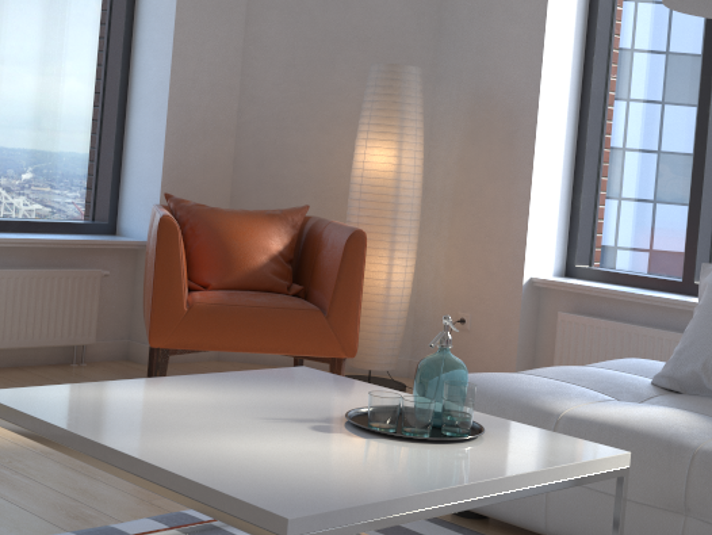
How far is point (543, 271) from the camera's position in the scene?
5853mm

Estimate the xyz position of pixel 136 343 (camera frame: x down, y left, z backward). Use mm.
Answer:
(373, 1085, -5906)

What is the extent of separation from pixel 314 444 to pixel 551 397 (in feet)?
3.87

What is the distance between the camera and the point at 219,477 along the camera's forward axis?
2268 millimetres

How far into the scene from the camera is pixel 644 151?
582 centimetres

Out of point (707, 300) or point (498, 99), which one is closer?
point (707, 300)

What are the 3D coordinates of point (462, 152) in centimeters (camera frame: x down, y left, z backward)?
(-57, -53, -599)

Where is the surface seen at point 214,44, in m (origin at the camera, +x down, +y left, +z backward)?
(-1.12, 0.71, -5.93)

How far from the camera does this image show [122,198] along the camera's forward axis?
6020mm

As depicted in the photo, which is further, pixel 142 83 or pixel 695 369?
pixel 142 83

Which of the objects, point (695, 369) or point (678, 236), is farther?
point (678, 236)

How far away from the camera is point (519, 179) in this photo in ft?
18.9

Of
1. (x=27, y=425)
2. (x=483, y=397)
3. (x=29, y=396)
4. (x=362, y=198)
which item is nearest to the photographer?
(x=27, y=425)

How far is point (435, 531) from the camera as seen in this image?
141 inches

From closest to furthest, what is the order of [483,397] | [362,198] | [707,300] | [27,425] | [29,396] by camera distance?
[27,425], [29,396], [483,397], [707,300], [362,198]

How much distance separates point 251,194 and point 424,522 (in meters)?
2.82

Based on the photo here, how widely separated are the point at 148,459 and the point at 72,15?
3.99 m

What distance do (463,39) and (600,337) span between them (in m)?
1.62

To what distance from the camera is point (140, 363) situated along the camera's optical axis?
19.3ft

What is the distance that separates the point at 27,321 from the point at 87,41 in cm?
149

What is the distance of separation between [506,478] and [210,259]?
2.85 m

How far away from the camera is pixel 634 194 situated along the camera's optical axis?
5862 mm

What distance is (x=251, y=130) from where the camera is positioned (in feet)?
20.0
